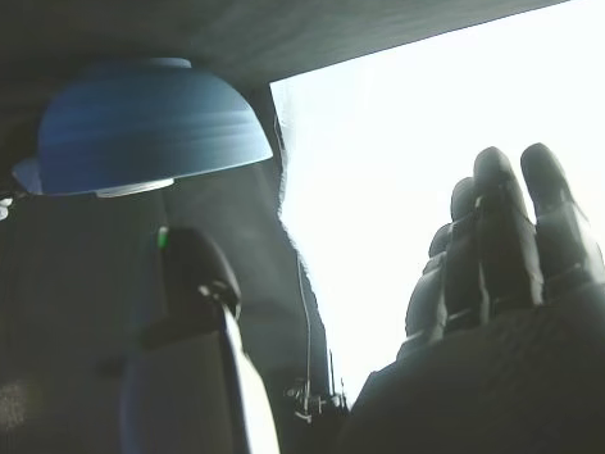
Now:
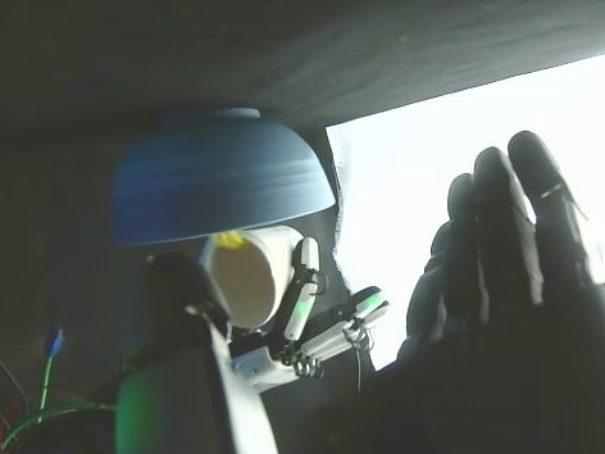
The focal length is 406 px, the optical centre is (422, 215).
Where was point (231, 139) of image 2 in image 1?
[163, 88]
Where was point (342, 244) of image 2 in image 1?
[287, 206]
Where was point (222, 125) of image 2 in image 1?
[153, 74]
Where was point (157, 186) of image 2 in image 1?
[87, 135]
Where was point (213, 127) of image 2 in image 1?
[144, 76]
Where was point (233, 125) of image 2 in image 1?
[165, 73]
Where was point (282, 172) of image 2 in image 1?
[218, 122]
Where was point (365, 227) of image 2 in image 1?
[311, 187]
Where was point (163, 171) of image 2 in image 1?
[93, 120]
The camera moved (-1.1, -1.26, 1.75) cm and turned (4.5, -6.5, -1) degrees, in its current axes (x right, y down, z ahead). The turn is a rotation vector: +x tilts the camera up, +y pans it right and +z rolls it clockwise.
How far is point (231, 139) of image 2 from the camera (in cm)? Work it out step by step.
In image 1: (163, 88)
Lens distortion: too large to triangulate
Depth ≈ 21.7 cm
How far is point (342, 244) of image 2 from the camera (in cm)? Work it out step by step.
In image 1: (287, 206)
Lens distortion: small
Corrected for the turn = (287, 206) rotated by (-4.5, 6.5, 1) degrees = (336, 236)
Shift in y = 236 - 244 = -8 px, too small to triangulate
Depth ≈ 52.7 cm
